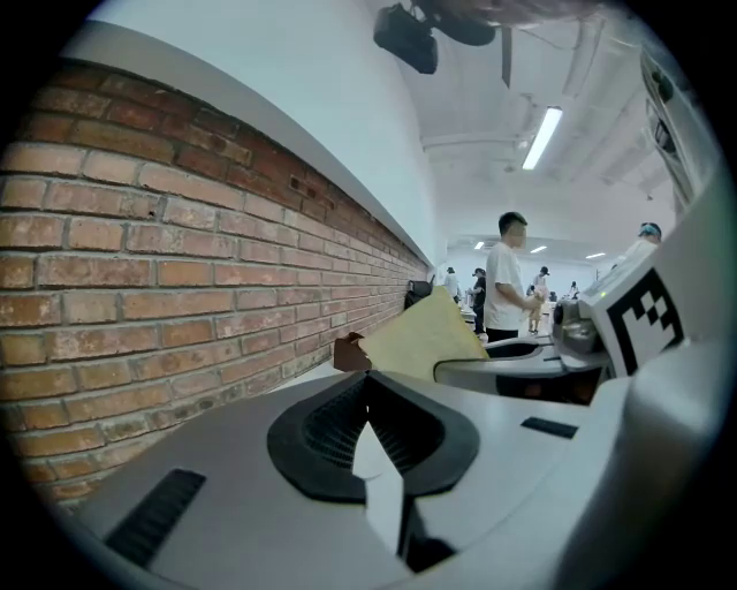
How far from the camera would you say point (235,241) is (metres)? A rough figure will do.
0.32 m.
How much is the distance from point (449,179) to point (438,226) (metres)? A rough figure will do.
0.97 m.
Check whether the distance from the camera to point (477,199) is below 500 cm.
Yes.
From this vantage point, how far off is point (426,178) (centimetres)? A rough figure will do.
181 cm.
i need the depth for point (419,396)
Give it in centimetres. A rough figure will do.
8 cm.
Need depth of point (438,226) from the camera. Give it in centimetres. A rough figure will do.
286 cm.
